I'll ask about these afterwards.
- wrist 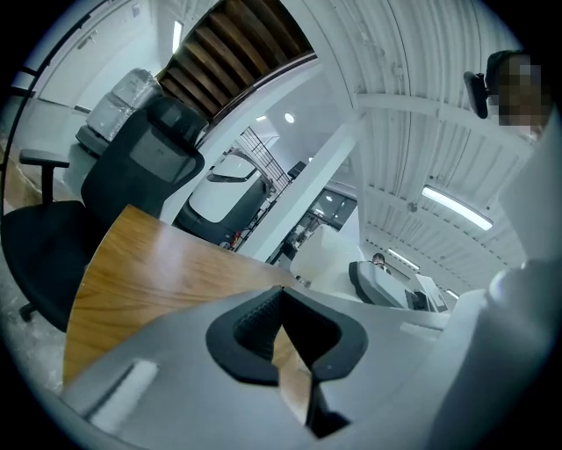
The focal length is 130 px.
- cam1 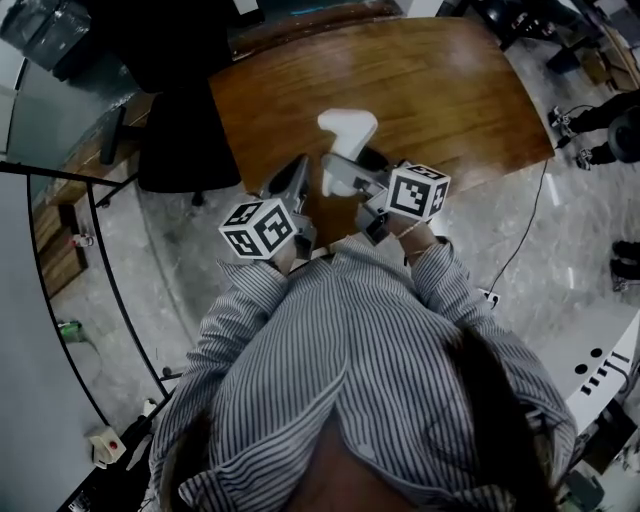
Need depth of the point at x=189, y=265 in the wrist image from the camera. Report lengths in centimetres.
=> 31 centimeters
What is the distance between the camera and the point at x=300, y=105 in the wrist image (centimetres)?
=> 420 centimeters
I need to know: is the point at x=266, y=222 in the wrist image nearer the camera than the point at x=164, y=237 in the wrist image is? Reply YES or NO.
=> NO
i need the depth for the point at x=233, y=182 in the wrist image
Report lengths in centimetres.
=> 132 centimeters
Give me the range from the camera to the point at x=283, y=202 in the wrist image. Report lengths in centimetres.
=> 142 centimeters
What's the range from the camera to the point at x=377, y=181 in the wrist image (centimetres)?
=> 231 centimeters
